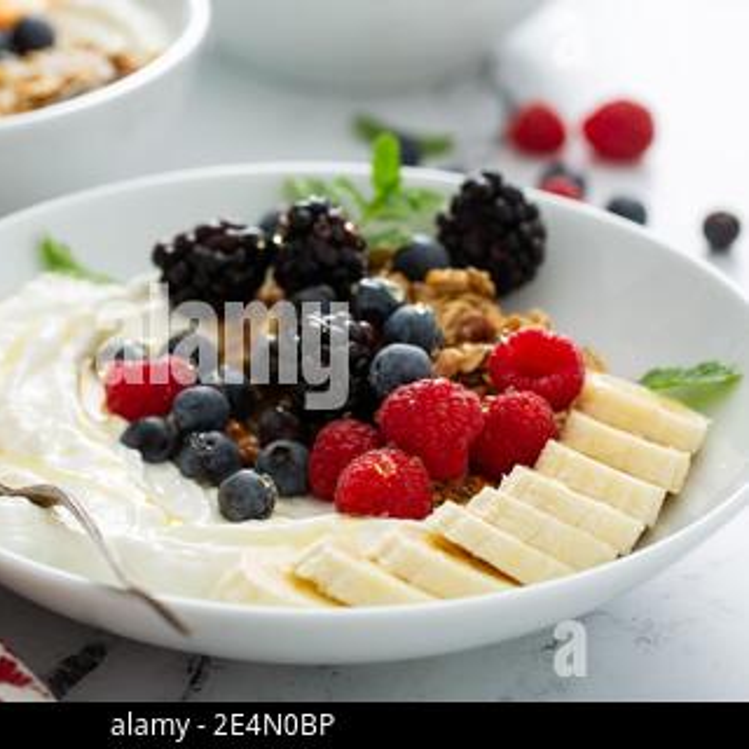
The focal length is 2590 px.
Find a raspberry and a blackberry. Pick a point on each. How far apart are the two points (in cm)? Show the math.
Raspberry: pixel (434, 424), depth ≈ 61.0 cm
Blackberry: pixel (495, 230), depth ≈ 70.0 cm
Difference across the image ≈ 5.6 cm
Depth difference = 70.0 - 61.0 = 9.0 cm
Straight-line distance = √(difference across the image² + depth difference²) = √(5.6² + 9.0²) = 10.6 cm
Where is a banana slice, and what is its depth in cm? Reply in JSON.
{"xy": [574, 509], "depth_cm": 58.9}
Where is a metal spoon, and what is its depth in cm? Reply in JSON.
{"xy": [40, 499], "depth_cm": 59.1}
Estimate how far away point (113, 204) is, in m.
0.73
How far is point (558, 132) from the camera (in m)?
0.84
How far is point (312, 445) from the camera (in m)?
0.63
